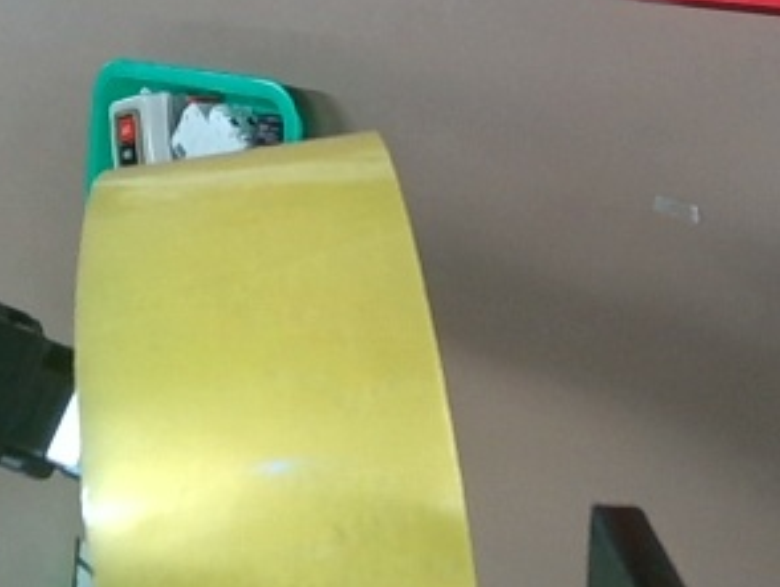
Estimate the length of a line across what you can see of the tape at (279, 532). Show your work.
Real size: about 5.6 cm
Opposite edges: (85, 505), (455, 450)
Apparent size = sqrt((455 - 85)^2 + (505 - 450)^2) = 374 px
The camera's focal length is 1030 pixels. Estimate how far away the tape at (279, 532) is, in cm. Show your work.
Distance = focal length * real size / apparent size = 1030 * 5.6 / 374 = 15.4 cm
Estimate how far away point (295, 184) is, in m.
0.182
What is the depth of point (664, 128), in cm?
59.2
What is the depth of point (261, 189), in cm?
18.2
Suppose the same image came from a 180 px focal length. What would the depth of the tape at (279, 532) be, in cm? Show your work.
Distance = focal length * real size / apparent size = 180 * 5.6 / 374 = 2.7 cm
